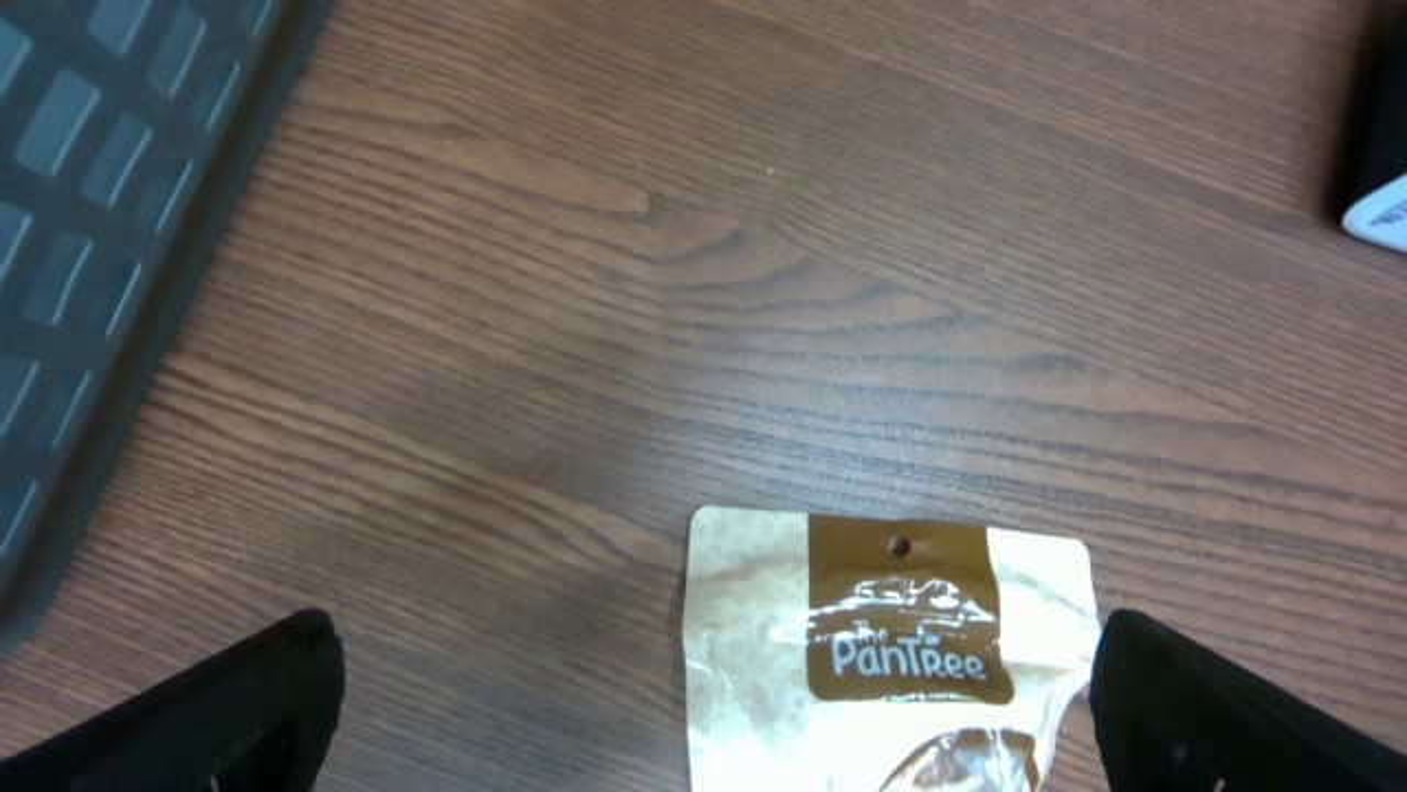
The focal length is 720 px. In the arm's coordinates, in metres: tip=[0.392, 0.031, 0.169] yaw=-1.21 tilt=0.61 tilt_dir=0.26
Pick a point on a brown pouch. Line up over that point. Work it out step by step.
Brown pouch: pixel (891, 639)
Spot straight below the gripper: (667, 555)
Gap right in the image ≈ 0.076 m
Gap up in the image ≈ -0.027 m
Image right, in the arm's axes = (cos(yaw), sin(yaw)) = (cos(-1.21), sin(-1.21)) = (0.353, -0.936)
Image up, in the arm's axes = (-sin(yaw), cos(yaw)) = (0.936, 0.353)
Move = gap right × image right + gap up × image up = 0.076 × (0.353, -0.936) + (-0.027) × (0.936, 0.353) = (0.002, -0.081) m
Target = tip + move = (0.392, 0.031) + (0.002, -0.081) = (0.394, -0.050) m
Length of the move = √(0.002² + (-0.081)²) = 0.081 m
Lined up to begin with (within 0.02 m)? 0.081 ≥ 0.02, so no
